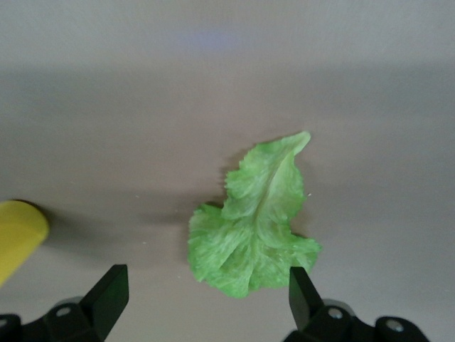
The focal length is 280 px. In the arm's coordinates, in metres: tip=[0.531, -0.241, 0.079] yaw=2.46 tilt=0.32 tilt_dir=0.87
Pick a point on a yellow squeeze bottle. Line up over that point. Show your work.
Yellow squeeze bottle: at (24, 226)
Where the gripper would land: (215, 207)
Error right in the picture: about -0.154 m
Error up in the picture: about -0.007 m
Picture right, in the arm's axes = (cos(yaw), sin(yaw)) = (cos(2.46), sin(2.46)) = (-0.777, 0.630)
Picture up, in the arm's axes = (-sin(yaw), cos(yaw)) = (-0.630, -0.777)
Move = error right * picture right + error up * picture up = -0.154 * (-0.777, 0.630) + (-0.007) * (-0.630, -0.777) = (0.124, -0.092) m
New position = tip + move = (0.531, -0.241) + (0.124, -0.092) = (0.655, -0.333) m
Distance to move = sqrt(0.124^2 + (-0.092)^2) = 0.154 m
Already lined up (within 0.02 m)? 0.154 >= 0.02, so no
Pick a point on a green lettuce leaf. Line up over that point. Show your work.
Green lettuce leaf: at (244, 249)
Where the gripper would land: (215, 207)
Error right in the picture: about 0.025 m
Error up in the picture: about -0.042 m
Picture right, in the arm's axes = (cos(yaw), sin(yaw)) = (cos(2.46), sin(2.46)) = (-0.777, 0.630)
Picture up, in the arm's axes = (-sin(yaw), cos(yaw)) = (-0.630, -0.777)
Move = error right * picture right + error up * picture up = 0.025 * (-0.777, 0.630) + (-0.042) * (-0.630, -0.777) = (0.007, 0.048) m
New position = tip + move = (0.531, -0.241) + (0.007, 0.048) = (0.538, -0.193) m
Distance to move = sqrt(0.007^2 + 0.048^2) = 0.049 m
Already lined up (within 0.02 m)? 0.049 >= 0.02, so no
